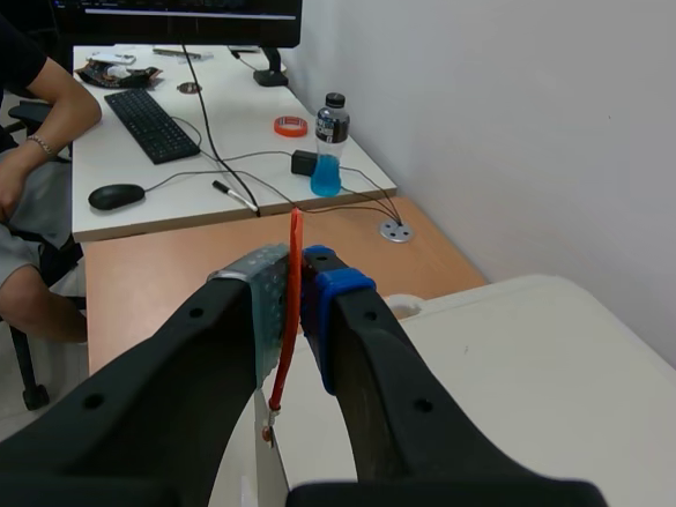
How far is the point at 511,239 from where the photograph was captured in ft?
2.653

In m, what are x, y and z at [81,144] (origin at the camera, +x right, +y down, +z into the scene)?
(-0.610, -0.259, 1.068)

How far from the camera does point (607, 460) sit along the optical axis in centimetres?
38.8

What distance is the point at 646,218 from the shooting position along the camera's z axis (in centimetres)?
58.6

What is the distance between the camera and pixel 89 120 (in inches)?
44.18

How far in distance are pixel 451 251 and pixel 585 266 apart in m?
0.288

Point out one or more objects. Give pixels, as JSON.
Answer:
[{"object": "thin orange handle", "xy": [296, 225]}]

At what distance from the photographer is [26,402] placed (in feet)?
4.151

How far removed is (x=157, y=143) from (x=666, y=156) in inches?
39.26

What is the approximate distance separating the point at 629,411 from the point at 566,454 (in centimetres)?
9.4

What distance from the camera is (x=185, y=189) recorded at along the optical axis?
973mm

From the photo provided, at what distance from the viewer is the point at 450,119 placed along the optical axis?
2.929 ft

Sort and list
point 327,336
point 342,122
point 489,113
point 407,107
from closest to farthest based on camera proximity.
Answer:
1. point 327,336
2. point 489,113
3. point 342,122
4. point 407,107

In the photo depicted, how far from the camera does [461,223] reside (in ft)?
3.033

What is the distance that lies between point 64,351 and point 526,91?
149.0 centimetres

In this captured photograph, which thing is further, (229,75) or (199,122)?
(229,75)

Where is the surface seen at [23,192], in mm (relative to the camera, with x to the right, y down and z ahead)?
(-777, -152, 1108)

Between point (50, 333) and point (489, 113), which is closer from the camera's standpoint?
point (489, 113)
